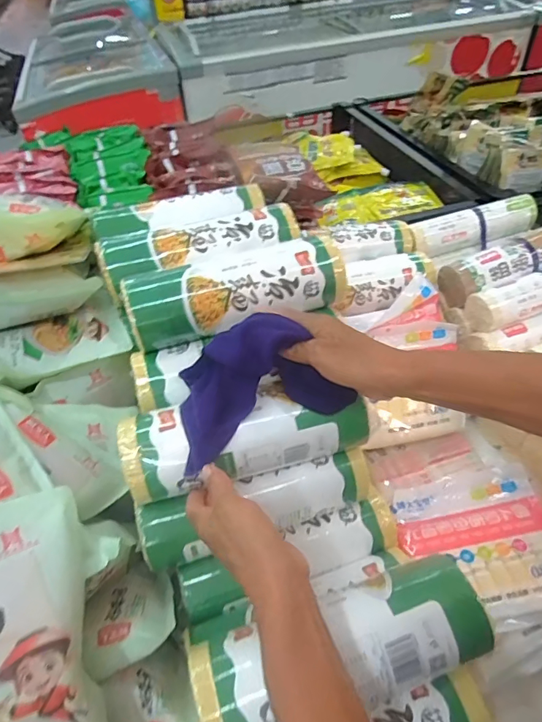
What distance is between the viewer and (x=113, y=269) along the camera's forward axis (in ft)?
1.693

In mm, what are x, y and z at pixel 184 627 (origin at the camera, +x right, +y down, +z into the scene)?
(-84, 261, 441)

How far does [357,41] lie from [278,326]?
248.4 centimetres

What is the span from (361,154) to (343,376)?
43.06 inches

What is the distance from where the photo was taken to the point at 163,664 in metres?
0.422

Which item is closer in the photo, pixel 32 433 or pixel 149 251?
pixel 32 433

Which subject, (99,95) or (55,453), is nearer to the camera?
(55,453)

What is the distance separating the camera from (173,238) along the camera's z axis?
0.526 metres

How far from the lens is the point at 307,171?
2.680 feet

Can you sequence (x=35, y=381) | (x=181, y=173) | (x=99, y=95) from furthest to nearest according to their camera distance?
(x=99, y=95) > (x=181, y=173) > (x=35, y=381)

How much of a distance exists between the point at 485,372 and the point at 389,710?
287 millimetres

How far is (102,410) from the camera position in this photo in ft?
1.642

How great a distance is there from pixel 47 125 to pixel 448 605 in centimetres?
255.7

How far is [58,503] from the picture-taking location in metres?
0.391

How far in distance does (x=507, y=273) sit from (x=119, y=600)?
669 mm

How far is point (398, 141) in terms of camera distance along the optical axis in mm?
1244

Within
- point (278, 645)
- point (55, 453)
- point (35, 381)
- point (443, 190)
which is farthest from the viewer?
point (443, 190)

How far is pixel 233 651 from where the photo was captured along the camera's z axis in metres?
0.356

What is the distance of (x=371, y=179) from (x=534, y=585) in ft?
3.448

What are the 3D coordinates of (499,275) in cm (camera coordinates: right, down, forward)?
(34.5, -12.9, 68.0)

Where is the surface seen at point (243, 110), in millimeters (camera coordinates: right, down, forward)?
(-141, -1293, 2321)

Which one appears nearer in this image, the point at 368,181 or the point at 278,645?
the point at 278,645

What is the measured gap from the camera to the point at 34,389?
0.513 metres
